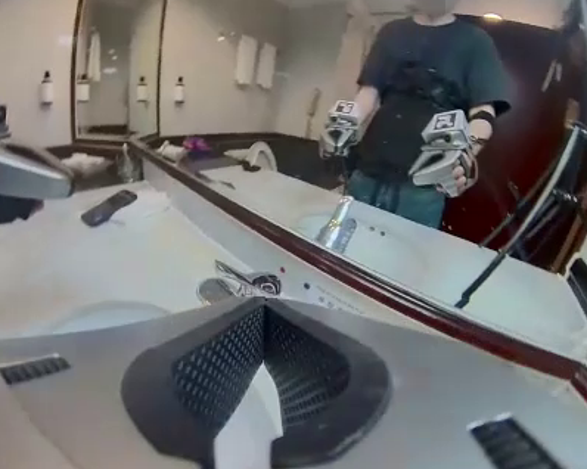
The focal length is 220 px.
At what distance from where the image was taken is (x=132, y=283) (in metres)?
0.366

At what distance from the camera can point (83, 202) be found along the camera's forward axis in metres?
0.538

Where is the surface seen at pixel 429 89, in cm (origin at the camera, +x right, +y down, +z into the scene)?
(46.8, -44.8, 58.2)

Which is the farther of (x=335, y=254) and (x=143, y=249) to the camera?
(x=143, y=249)

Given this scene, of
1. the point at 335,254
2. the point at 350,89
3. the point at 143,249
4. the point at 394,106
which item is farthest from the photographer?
the point at 350,89

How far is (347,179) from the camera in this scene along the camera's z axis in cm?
95.1

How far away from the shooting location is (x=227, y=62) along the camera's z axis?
1.233 meters

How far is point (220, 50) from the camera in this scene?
1145mm

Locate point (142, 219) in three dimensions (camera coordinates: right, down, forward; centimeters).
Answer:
(-41.6, -2.7, 53.9)

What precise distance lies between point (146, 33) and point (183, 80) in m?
0.378

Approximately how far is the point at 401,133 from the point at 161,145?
53.81 inches

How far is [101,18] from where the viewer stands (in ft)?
1.958

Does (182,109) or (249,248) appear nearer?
(249,248)

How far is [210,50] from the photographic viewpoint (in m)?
1.097

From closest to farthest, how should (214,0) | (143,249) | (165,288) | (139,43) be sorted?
(165,288), (143,249), (139,43), (214,0)

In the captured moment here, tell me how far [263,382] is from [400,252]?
1.620ft

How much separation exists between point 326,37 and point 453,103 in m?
1.379

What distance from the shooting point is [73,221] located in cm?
45.1

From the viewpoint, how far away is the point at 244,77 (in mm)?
1342

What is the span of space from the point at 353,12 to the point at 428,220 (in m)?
1.646

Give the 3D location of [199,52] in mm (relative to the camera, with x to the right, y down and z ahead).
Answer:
(-599, -1164, 1054)

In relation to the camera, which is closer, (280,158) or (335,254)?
(335,254)

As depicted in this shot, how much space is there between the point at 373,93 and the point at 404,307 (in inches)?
29.79
